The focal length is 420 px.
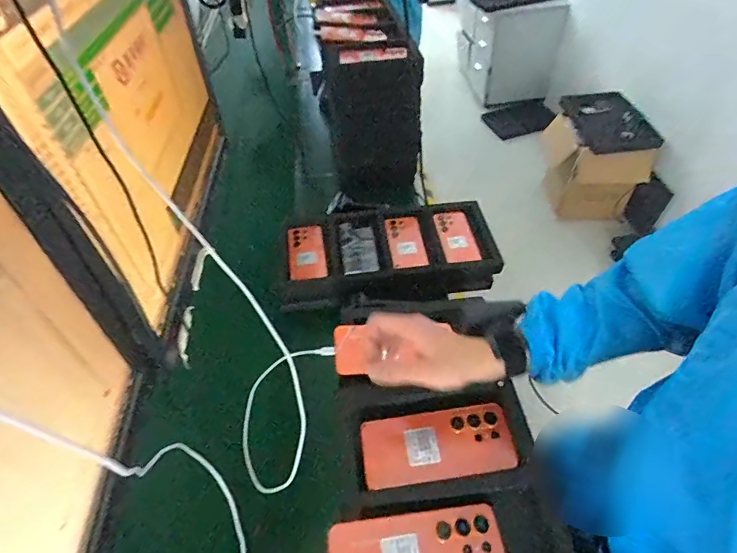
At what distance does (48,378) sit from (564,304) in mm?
421

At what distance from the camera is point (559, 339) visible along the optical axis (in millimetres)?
427

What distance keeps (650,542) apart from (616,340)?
172 millimetres

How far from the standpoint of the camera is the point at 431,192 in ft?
8.019

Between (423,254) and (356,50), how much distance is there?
0.554 metres

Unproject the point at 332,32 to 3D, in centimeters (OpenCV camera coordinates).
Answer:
(-9.4, -64.8, 112.4)

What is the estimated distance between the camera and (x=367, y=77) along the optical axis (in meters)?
1.165

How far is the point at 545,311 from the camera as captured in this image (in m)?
0.429

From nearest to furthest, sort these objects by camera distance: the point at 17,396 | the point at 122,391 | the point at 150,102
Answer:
1. the point at 17,396
2. the point at 122,391
3. the point at 150,102

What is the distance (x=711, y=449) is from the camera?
281 millimetres

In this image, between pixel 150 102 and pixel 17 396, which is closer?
pixel 17 396

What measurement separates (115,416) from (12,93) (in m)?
0.215

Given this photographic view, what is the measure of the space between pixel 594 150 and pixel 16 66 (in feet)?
6.092

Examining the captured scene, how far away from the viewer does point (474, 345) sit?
17.50 inches

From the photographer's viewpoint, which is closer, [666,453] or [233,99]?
[666,453]

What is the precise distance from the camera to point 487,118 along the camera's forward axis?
2556 millimetres

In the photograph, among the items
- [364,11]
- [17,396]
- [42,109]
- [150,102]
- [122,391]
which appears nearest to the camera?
[17,396]

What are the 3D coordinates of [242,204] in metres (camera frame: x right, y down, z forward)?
(-0.290, -0.166, 0.986)

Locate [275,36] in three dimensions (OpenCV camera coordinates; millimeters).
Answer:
(-338, -877, 1552)

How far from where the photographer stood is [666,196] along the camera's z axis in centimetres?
160.1

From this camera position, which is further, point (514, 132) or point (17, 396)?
point (514, 132)

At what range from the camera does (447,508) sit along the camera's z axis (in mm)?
436

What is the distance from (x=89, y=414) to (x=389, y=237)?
2.497 ft
